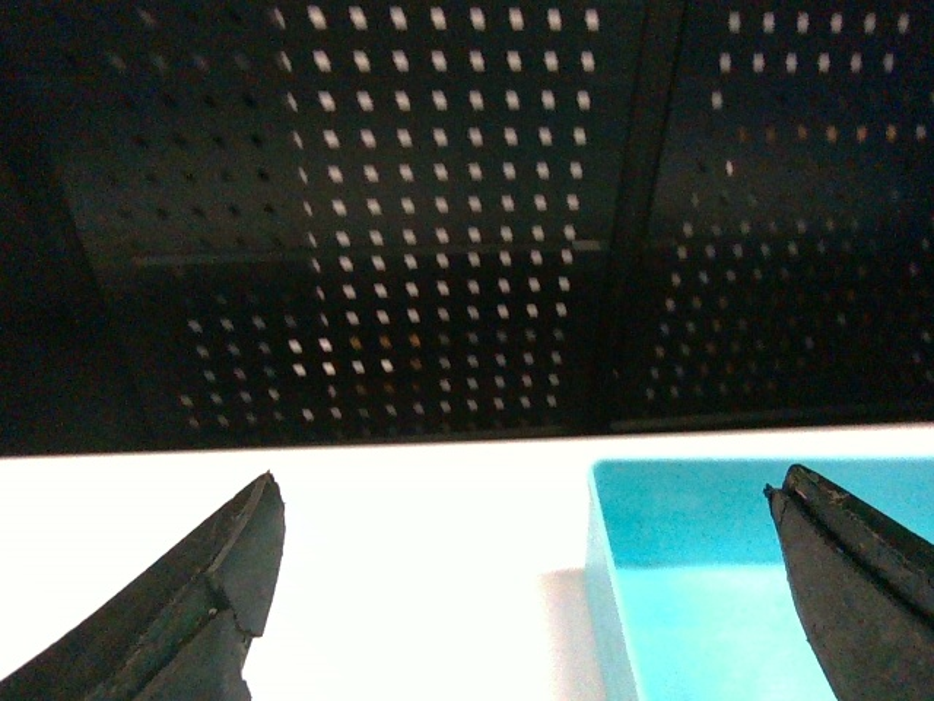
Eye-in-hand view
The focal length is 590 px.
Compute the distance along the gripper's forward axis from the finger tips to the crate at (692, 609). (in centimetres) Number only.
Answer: 15.7
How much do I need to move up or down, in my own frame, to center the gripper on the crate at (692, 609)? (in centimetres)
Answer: 24.2 down
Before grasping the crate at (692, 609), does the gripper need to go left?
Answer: no
